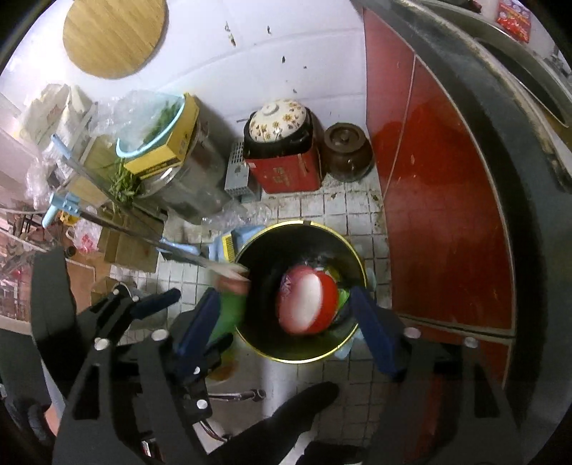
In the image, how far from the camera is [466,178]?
184 millimetres

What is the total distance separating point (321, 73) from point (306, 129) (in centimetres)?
23.1

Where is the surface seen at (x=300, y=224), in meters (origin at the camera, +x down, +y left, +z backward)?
(-0.016, -0.023, -0.380)

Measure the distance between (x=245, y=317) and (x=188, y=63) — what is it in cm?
83.3

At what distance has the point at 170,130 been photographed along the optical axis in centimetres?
57.5

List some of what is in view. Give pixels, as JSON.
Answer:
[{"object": "red-and-white round foil-lidded cup", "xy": [309, 304]}]

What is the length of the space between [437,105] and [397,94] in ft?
0.651

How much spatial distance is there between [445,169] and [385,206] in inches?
18.34

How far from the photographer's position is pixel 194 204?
2.915 ft

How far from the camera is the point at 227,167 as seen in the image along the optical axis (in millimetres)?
932

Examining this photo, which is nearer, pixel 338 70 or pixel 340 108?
pixel 338 70

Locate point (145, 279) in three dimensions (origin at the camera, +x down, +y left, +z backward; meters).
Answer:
(0.262, 0.815, -1.058)

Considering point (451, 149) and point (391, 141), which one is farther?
point (391, 141)

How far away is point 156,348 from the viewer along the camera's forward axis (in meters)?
0.064

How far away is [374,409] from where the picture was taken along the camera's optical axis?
1.975 feet

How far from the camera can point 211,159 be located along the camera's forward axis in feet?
2.763

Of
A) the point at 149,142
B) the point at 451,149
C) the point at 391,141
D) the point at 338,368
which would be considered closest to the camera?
the point at 451,149

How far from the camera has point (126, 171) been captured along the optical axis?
0.641 metres
